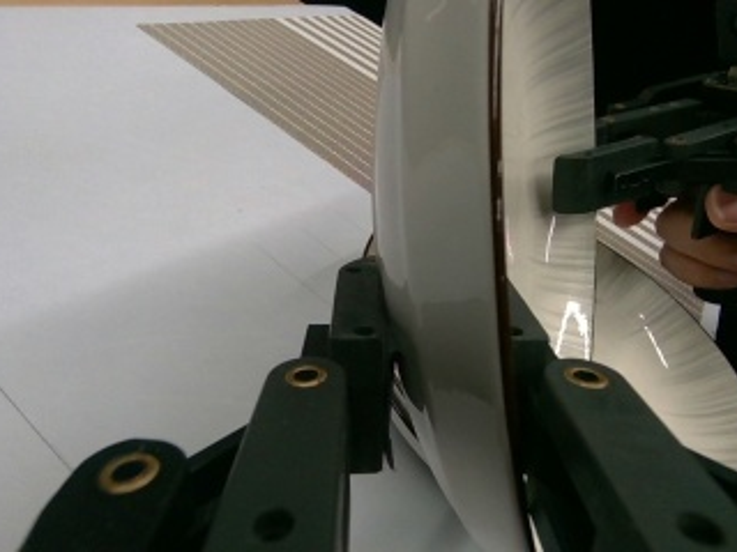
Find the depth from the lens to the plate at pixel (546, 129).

0.198 m.

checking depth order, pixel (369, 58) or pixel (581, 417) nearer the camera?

Pixel (581, 417).

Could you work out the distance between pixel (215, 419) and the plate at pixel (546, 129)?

0.167 m.

